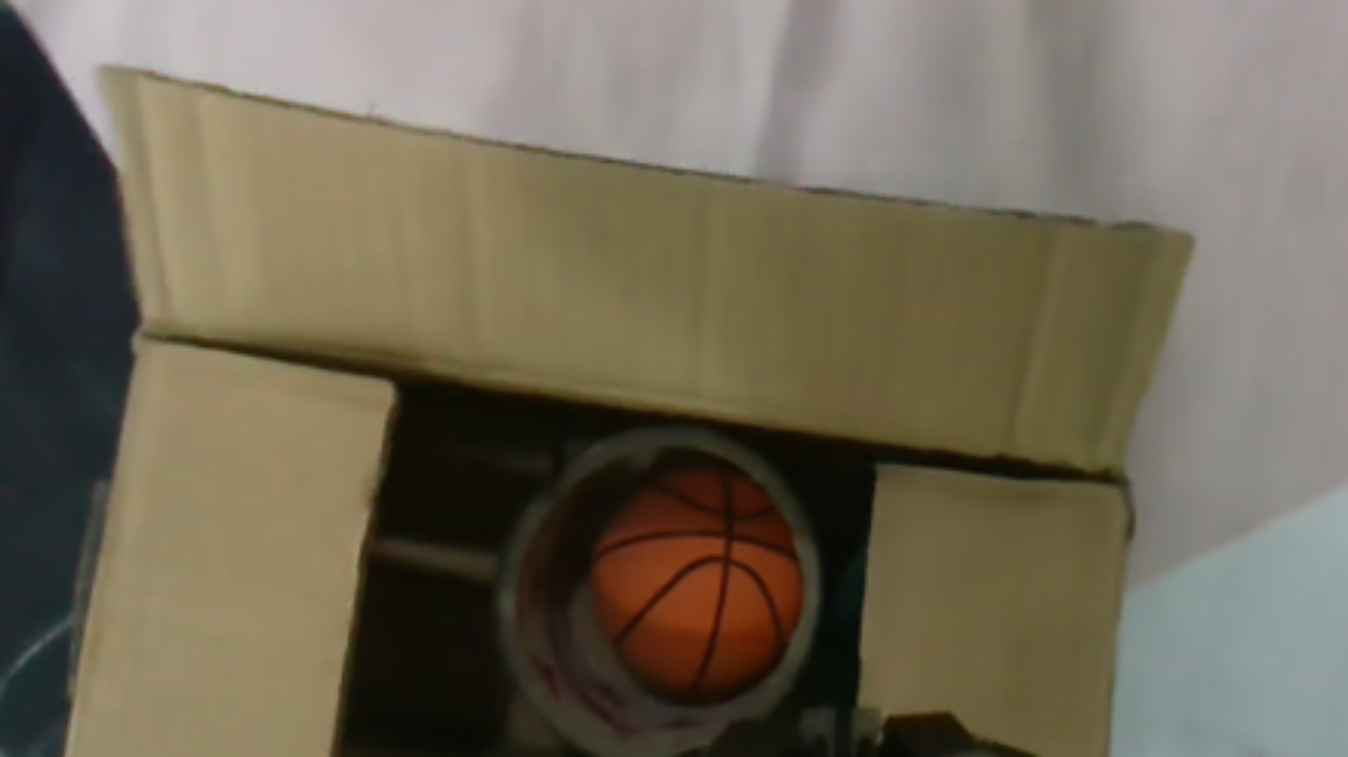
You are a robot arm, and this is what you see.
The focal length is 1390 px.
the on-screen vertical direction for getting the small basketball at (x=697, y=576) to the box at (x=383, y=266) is up
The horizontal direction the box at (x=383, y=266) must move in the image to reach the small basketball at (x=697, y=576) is right.
